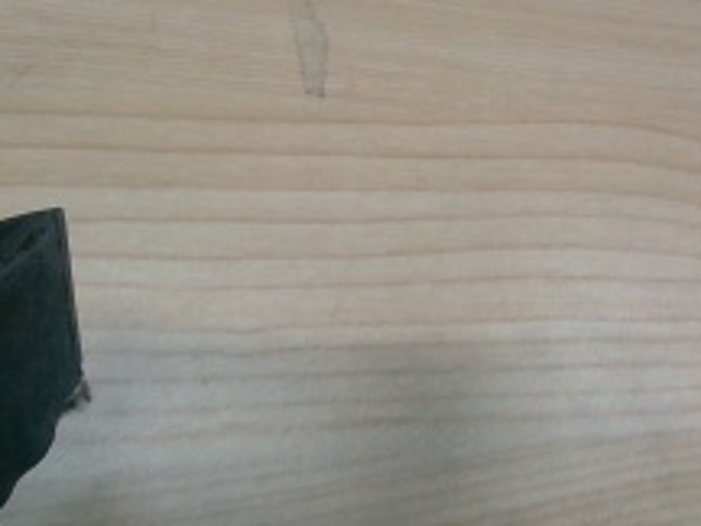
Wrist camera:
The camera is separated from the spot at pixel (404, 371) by 14 cm.
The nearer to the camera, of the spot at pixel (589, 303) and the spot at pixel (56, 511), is the spot at pixel (56, 511).
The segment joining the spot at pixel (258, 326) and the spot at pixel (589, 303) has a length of 7 cm.
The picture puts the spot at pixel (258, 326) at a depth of 14 cm.
